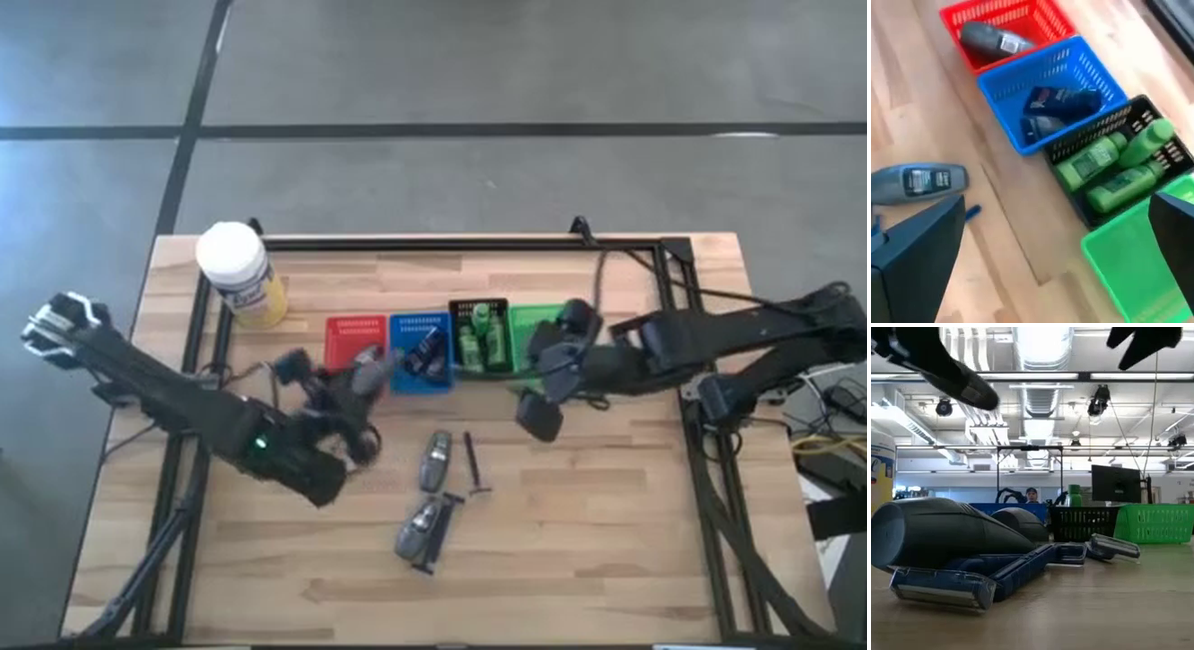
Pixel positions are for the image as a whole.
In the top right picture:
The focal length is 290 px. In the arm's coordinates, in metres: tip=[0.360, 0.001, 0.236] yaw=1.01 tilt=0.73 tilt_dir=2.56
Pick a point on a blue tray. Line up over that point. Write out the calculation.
Blue tray: at (1096, 73)
Spot straight below the gripper: (1042, 255)
Error right in the image ≈ 0.070 m
Error up in the image ≈ 0.226 m
Image right, in the arm's axes = (cos(yaw), sin(yaw)) = (cos(1.01), sin(1.01)) = (0.532, 0.847)
Image up, in the arm's axes = (-sin(yaw), cos(yaw)) = (-0.847, 0.532)
Move = error right · image right + error up · image up = 0.070 · (0.532, 0.847) + 0.226 · (-0.847, 0.532) = (-0.154, 0.180) m
New position = tip + move = (0.360, 0.001) + (-0.154, 0.180) = (0.206, 0.181) m
Length of the move = √((-0.154)² + 0.180²) = 0.237 m
Lined up to begin with (within 0.02 m)? 0.237 ≥ 0.02, so no
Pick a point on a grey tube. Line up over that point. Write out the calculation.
Grey tube: at (989, 38)
Spot straight below the gripper: (1042, 255)
Error right in the image ≈ -0.072 m
Error up in the image ≈ 0.274 m
Image right, in the arm's axes = (cos(yaw), sin(yaw)) = (cos(1.01), sin(1.01)) = (0.532, 0.847)
Image up, in the arm's axes = (-sin(yaw), cos(yaw)) = (-0.847, 0.532)
Move = error right · image right + error up · image up = -0.072 · (0.532, 0.847) + 0.274 · (-0.847, 0.532) = (-0.270, 0.085) m
New position = tip + move = (0.360, 0.001) + (-0.270, 0.085) = (0.090, 0.086) m
Length of the move = √((-0.270)² + 0.085²) = 0.283 m
Lined up to begin with (within 0.02 m)? 0.283 ≥ 0.02, so no
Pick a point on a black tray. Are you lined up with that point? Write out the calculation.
Black tray: at (1168, 157)
Spot straight below the gripper: (1042, 255)
Error right in the image ≈ 0.158 m
Error up in the image ≈ 0.118 m
Image right, in the arm's axes = (cos(yaw), sin(yaw)) = (cos(1.01), sin(1.01)) = (0.532, 0.847)
Image up, in the arm's axes = (-sin(yaw), cos(yaw)) = (-0.847, 0.532)
Move = error right · image right + error up · image up = 0.158 · (0.532, 0.847) + 0.118 · (-0.847, 0.532) = (-0.016, 0.197) m
New position = tip + move = (0.360, 0.001) + (-0.016, 0.197) = (0.344, 0.198) m
Length of the move = √((-0.016)² + 0.197²) = 0.198 m
Lined up (within 0.02 m)? 0.198 ≥ 0.02, so no
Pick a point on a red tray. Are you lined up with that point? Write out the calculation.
Red tray: at (1019, 13)
Spot straight below the gripper: (1042, 255)
Error right in the image ≈ -0.036 m
Error up in the image ≈ 0.352 m
Image right, in the arm's axes = (cos(yaw), sin(yaw)) = (cos(1.01), sin(1.01)) = (0.532, 0.847)
Image up, in the arm's axes = (-sin(yaw), cos(yaw)) = (-0.847, 0.532)
Move = error right · image right + error up · image up = -0.036 · (0.532, 0.847) + 0.352 · (-0.847, 0.532) = (-0.317, 0.157) m
New position = tip + move = (0.360, 0.001) + (-0.317, 0.157) = (0.043, 0.158) m
Length of the move = √((-0.317)² + 0.157²) = 0.354 m
Lined up (within 0.02 m)? 0.354 ≥ 0.02, so no
